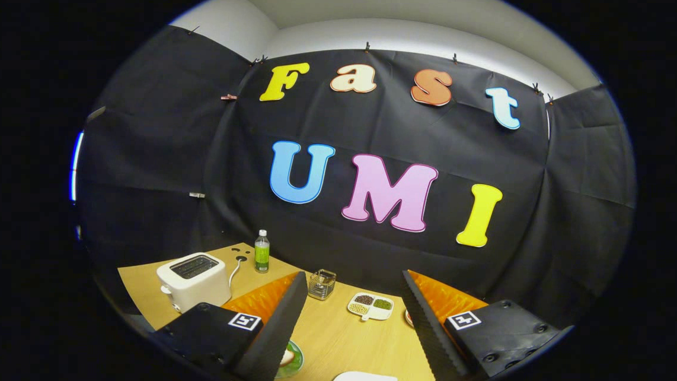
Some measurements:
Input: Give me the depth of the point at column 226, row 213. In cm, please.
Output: Around 103.2 cm.
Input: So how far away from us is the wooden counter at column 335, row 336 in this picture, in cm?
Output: Around 39.9 cm.
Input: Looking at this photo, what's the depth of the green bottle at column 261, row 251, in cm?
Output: Around 70.9 cm.
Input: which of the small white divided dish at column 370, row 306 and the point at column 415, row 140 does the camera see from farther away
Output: The point at column 415, row 140.
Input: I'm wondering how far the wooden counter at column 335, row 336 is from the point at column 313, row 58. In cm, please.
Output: Around 145.2 cm.
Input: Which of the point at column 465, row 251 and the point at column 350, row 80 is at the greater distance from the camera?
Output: The point at column 350, row 80.
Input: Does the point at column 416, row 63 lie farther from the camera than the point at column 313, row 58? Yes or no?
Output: No.
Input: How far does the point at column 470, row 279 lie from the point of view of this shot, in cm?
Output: Around 61.3 cm.
